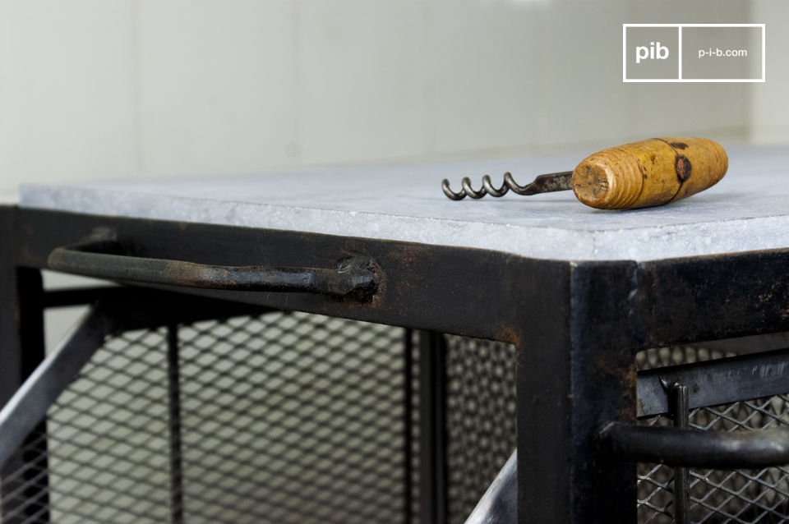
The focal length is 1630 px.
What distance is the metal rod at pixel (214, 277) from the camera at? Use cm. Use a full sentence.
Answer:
Looking through the camera, the metal rod at pixel (214, 277) is about 98.6 centimeters away.
